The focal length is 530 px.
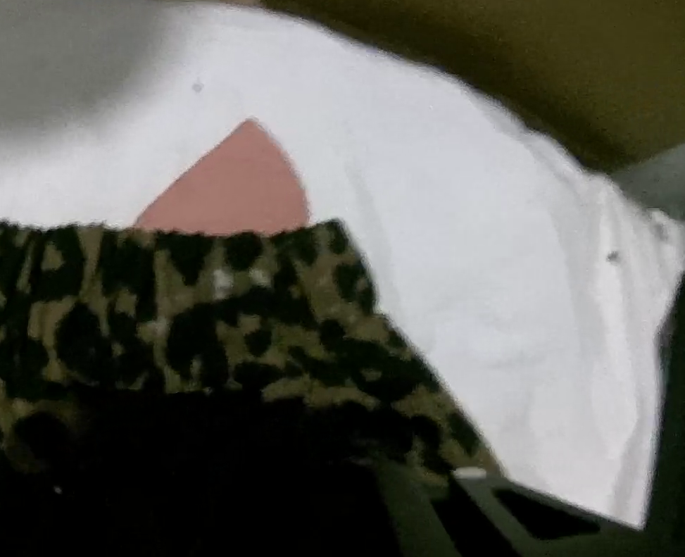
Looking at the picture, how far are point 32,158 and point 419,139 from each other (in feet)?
0.55

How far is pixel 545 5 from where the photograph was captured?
184mm

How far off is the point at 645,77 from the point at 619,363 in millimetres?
137

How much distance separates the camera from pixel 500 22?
20.2 centimetres

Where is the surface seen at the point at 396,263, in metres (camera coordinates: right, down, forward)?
(0.022, -0.006, 0.217)

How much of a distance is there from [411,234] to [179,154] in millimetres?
102

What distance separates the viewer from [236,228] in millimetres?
194

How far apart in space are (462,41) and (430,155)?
5.6cm

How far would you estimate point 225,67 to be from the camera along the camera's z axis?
21.3 centimetres

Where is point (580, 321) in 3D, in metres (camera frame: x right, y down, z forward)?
(0.116, 0.020, 0.236)

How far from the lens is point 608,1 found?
16.9 cm

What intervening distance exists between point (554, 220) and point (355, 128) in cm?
10.8

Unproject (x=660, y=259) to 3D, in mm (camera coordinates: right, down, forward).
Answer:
(174, -12, 249)

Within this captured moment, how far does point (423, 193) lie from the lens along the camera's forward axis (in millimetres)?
229

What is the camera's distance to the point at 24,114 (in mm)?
183

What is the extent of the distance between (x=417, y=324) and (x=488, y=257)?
0.05m

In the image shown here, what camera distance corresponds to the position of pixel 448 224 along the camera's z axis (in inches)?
9.01

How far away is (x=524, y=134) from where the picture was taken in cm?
25.4
